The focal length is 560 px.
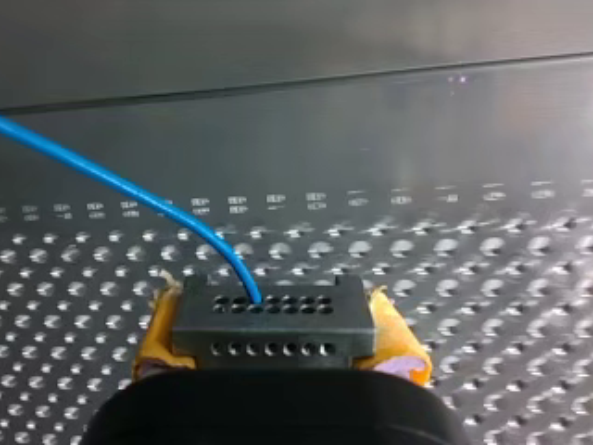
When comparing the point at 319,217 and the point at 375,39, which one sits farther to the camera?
the point at 319,217

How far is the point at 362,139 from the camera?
261mm

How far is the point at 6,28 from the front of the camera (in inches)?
10.99

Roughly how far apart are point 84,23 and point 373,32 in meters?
0.140

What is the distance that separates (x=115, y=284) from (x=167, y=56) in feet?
0.413

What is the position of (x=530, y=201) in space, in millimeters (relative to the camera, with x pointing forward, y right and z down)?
(255, 103, -9)

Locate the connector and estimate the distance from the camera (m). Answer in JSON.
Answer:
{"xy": [273, 314], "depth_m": 0.117}

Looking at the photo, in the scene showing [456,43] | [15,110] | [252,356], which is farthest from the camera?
[15,110]

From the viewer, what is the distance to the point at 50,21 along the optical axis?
0.274m

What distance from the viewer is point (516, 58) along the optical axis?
24.2 centimetres

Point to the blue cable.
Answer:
[82,165]

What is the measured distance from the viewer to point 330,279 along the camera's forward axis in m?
0.281

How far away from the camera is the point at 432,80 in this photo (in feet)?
0.820

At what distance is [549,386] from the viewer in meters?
0.274

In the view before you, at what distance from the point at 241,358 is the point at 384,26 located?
0.183 meters

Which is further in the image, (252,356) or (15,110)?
(15,110)

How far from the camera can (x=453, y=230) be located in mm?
264

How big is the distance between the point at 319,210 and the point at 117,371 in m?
0.154

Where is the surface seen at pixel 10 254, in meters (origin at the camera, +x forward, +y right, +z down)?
(0.315, -0.166, 0.019)
